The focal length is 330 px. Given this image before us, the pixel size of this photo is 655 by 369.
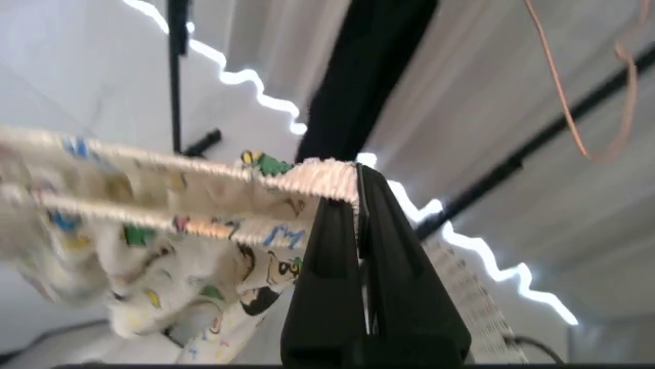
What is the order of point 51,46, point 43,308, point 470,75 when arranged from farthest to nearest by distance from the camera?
point 51,46 > point 470,75 > point 43,308

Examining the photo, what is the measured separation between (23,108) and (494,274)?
1.814m

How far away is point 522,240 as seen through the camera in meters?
1.268

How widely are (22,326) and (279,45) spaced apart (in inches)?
45.71

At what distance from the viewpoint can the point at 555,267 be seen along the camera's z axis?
1.266 m

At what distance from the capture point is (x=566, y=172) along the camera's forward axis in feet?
3.430

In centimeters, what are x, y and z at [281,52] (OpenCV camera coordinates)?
(-17.1, -51.8, 132.5)

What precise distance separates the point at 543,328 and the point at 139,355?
55.89 inches

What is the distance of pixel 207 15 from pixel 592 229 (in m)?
1.650

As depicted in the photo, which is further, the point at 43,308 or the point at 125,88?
the point at 125,88

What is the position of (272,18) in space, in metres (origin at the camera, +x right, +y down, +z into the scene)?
(-0.199, -0.624, 1.265)

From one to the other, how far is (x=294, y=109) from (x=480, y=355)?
1.110 metres

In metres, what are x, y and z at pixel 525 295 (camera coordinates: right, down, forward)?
(0.827, 0.463, 1.362)

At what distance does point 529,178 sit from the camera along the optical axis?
1121mm

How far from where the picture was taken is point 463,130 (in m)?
1.127

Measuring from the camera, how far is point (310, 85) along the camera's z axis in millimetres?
1349

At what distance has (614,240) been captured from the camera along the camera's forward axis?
1.083m

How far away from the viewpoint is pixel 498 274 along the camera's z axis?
1370mm

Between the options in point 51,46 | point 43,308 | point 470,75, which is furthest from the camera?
point 51,46

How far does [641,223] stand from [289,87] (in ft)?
4.286

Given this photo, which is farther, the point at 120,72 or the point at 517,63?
the point at 120,72

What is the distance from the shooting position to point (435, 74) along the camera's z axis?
1074 millimetres

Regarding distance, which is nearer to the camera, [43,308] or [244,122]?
[43,308]
